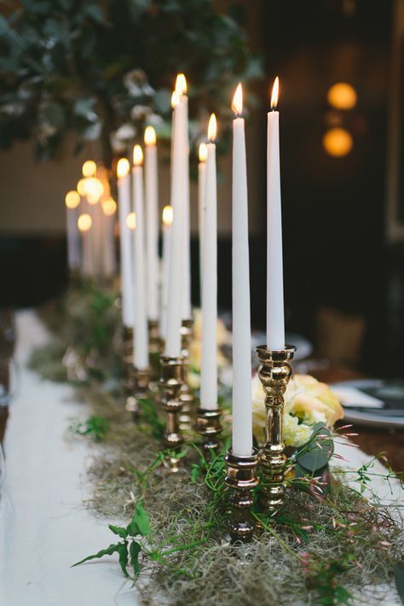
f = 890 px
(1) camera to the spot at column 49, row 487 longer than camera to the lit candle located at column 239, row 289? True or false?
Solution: true
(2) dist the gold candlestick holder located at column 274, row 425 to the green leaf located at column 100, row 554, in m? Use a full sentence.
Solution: The actual distance between the gold candlestick holder located at column 274, row 425 and the green leaf located at column 100, row 554 is close to 0.193 meters.
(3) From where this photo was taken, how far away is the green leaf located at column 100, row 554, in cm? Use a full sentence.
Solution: The distance from the camera to the green leaf located at column 100, row 554 is 76.5 centimeters.
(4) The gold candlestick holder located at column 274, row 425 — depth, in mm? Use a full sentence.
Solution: From the lens, the gold candlestick holder located at column 274, row 425 is about 816 millimeters away.
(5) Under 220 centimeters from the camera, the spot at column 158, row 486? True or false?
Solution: true
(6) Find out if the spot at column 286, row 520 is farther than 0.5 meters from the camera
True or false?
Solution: true
